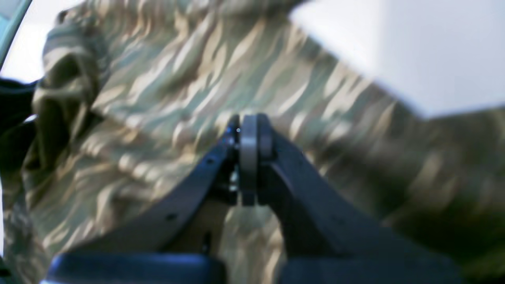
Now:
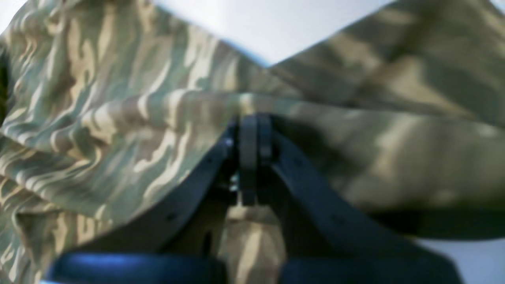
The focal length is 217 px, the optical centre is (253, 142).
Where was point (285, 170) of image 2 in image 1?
on the gripper
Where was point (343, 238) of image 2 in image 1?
on the gripper
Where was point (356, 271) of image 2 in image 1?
on the gripper
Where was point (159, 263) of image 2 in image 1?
on the gripper
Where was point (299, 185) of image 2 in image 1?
on the gripper
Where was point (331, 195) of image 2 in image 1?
on the gripper
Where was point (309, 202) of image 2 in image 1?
on the gripper
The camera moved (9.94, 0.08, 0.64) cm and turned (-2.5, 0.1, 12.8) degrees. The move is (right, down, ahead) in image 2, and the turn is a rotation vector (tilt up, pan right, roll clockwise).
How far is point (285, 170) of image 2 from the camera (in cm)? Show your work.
In image 1: it moves with the camera, so can't triangulate
Estimated depth ≈ 7.8 cm
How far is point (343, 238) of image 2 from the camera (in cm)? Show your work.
In image 1: it moves with the camera, so can't triangulate
Estimated depth ≈ 5.2 cm
